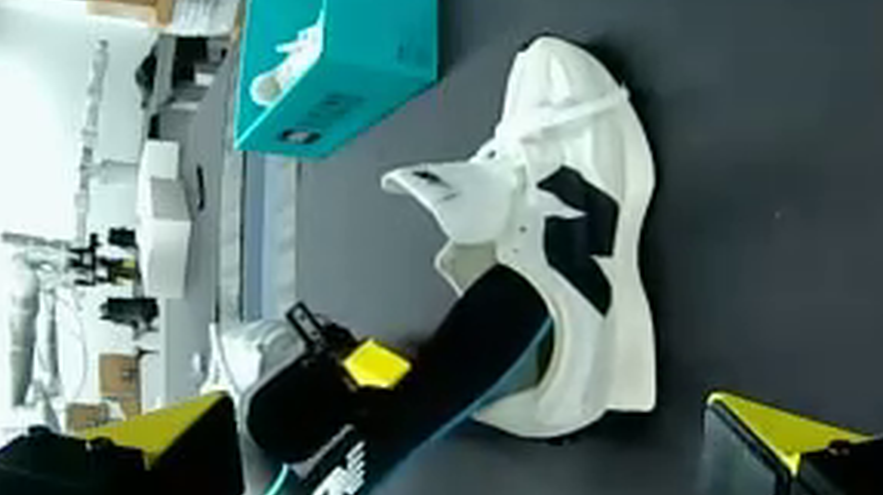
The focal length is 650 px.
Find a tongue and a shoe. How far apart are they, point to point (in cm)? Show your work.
Tongue: pixel (469, 195), depth: about 39.4 cm
Shoe: pixel (549, 204), depth: about 41.5 cm
Offset in the image plane: about 5.2 cm
Depth offset = 41.5 - 39.4 = 2.1 cm
Straight-line distance = sqrt(offset in the image plane^2 + depth offset^2) = sqrt(5.2^2 + 2.1^2) = 5.6 cm
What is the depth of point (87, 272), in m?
1.662
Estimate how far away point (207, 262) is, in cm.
172.8
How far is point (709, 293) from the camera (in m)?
0.388
